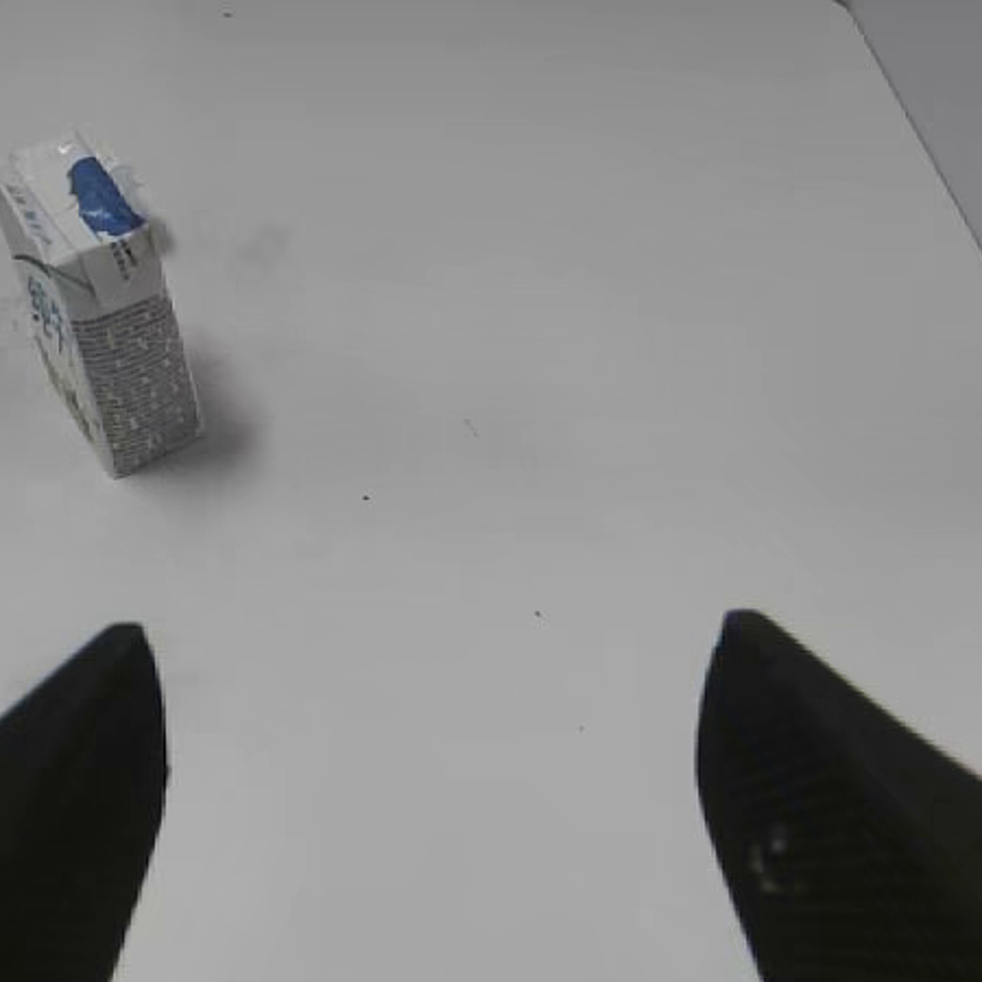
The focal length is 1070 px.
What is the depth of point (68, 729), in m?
0.094
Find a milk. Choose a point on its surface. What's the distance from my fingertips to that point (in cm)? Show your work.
Where the fingertips would meet: pixel (439, 708), depth ≈ 12.1 cm
Milk: pixel (99, 306), depth ≈ 34.2 cm
Ahead = object depth − fingertip depth = 34.2 − 12.1 = 22.1 cm
Right of the fingertips ≈ -11.0 cm
Down from the fingertips ≈ -8.2 cm
Straight-line distance = √(ahead² + right² + down²) = √(22.1² + (-11.0)² + (-8.2)²) = 26.0 cm
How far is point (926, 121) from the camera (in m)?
0.539
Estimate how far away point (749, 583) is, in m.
0.378
